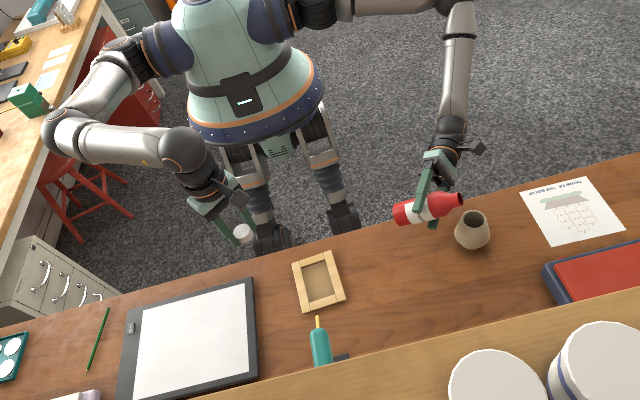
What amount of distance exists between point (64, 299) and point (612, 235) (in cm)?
174.7

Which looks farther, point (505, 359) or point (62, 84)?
point (62, 84)

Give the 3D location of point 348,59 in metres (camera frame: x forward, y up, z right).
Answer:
(2.725, 0.965, 0.196)

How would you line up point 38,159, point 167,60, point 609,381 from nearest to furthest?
point 609,381
point 167,60
point 38,159

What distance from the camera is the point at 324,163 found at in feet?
4.233

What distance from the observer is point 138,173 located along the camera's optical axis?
2.515 meters

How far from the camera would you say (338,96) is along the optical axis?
2512mm

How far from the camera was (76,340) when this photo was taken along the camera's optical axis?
953 millimetres

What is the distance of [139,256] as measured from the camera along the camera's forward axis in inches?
82.71

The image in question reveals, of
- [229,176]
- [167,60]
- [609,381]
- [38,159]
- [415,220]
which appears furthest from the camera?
[38,159]

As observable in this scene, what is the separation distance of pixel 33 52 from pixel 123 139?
6.614 ft

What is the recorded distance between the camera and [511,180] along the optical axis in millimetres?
1851

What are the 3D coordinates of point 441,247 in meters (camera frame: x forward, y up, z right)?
(0.878, -0.105, 0.269)

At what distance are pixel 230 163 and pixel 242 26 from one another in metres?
0.536

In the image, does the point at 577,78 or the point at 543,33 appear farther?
the point at 543,33

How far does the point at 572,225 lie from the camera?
837 millimetres

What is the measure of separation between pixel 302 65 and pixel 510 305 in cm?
73.8

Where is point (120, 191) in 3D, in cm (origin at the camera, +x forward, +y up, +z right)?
(245.2, 5.3, -123.3)

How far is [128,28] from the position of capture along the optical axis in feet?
11.258

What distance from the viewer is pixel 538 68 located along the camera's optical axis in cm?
224.8

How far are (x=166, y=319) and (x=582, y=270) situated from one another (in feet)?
2.837

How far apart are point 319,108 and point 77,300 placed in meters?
1.225

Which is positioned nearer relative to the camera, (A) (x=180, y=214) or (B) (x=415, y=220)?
(B) (x=415, y=220)
